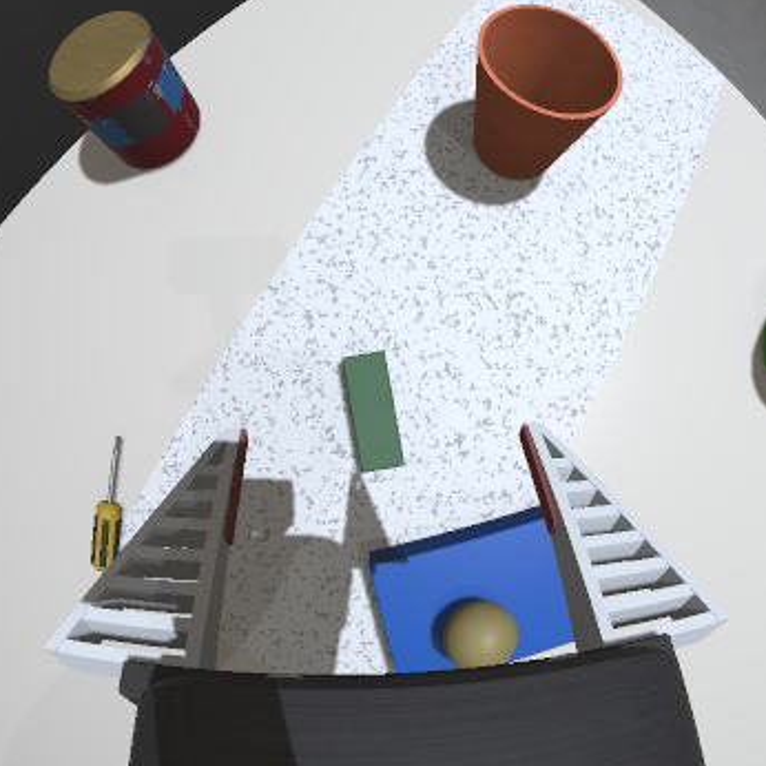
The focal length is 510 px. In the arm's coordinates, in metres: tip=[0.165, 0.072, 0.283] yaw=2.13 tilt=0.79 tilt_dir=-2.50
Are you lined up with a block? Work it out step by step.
Block: pixel (373, 410)
Going straight down, the gripper lands at: (383, 421)
Error right in the image: about -0.007 m
Error up in the image: about 0.006 m
Image right, in the arm's axes = (cos(yaw), sin(yaw)) = (cos(2.13), sin(2.13)) = (-0.531, 0.848)
Image up, in the arm's axes = (-sin(yaw), cos(yaw)) = (-0.848, -0.531)
Move = error right * image right + error up * image up = -0.007 * (-0.531, 0.848) + 0.006 * (-0.848, -0.531) = (-0.001, -0.009) m
New position = tip + move = (0.165, 0.072) + (-0.001, -0.009) = (0.164, 0.063) m
Length of the move = sqrt((-0.001)^2 + (-0.009)^2) = 0.009 m
Lined up (within 0.02 m)? 0.009 < 0.02, so yes
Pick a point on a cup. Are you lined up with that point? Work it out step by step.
Cup: pixel (543, 76)
Going straight down, the gripper lands at: (383, 421)
Error right in the image: about 0.115 m
Error up in the image: about 0.224 m
Image right, in the arm's axes = (cos(yaw), sin(yaw)) = (cos(2.13), sin(2.13)) = (-0.531, 0.848)
Image up, in the arm's axes = (-sin(yaw), cos(yaw)) = (-0.848, -0.531)
Move = error right * image right + error up * image up = 0.115 * (-0.531, 0.848) + 0.224 * (-0.848, -0.531) = (-0.251, -0.021) m
New position = tip + move = (0.165, 0.072) + (-0.251, -0.021) = (-0.086, 0.051) m
Length of the move = sqrt((-0.251)^2 + (-0.021)^2) = 0.252 m
Lined up (within 0.02 m)? 0.252 >= 0.02, so no
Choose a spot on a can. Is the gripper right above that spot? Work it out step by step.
Can: pixel (125, 89)
Going straight down, the gripper lands at: (383, 421)
Error right in the image: about -0.147 m
Error up in the image: about 0.196 m
Image right, in the arm's axes = (cos(yaw), sin(yaw)) = (cos(2.13), sin(2.13)) = (-0.531, 0.848)
Image up, in the arm's axes = (-sin(yaw), cos(yaw)) = (-0.848, -0.531)
Move = error right * image right + error up * image up = -0.147 * (-0.531, 0.848) + 0.196 * (-0.848, -0.531) = (-0.088, -0.229) m
New position = tip + move = (0.165, 0.072) + (-0.088, -0.229) = (0.077, -0.157) m
Length of the move = sqrt((-0.088)^2 + (-0.229)^2) = 0.245 m
Lined up (within 0.02 m)? 0.245 >= 0.02, so no
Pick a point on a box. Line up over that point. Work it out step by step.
Box: pixel (463, 574)
Going straight down, the gripper lands at: (383, 421)
Error right in the image: about 0.047 m
Error up in the image: about -0.091 m
Image right, in the arm's axes = (cos(yaw), sin(yaw)) = (cos(2.13), sin(2.13)) = (-0.531, 0.848)
Image up, in the arm's axes = (-sin(yaw), cos(yaw)) = (-0.848, -0.531)
Move = error right * image right + error up * image up = 0.047 * (-0.531, 0.848) + (-0.091) * (-0.848, -0.531) = (0.052, 0.088) m
New position = tip + move = (0.165, 0.072) + (0.052, 0.088) = (0.217, 0.160) m
Length of the move = sqrt(0.052^2 + 0.088^2) = 0.102 m
Lined up before moving (within 0.02 m)? 0.102 >= 0.02, so no
